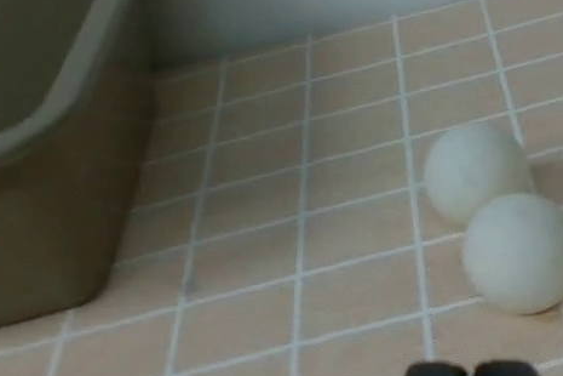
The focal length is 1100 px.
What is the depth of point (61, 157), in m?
0.396
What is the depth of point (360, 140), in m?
0.494
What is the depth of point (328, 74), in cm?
55.4
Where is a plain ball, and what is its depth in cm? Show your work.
Position in the image: (521, 238)
Endpoints: (522, 194), (522, 313)
Span in the image = 313 − 194 = 119 px
True span ≈ 3.9 cm
Depth = focal length × true span / span in the image = 1100 × 3.9 / 119 = 36.1 cm
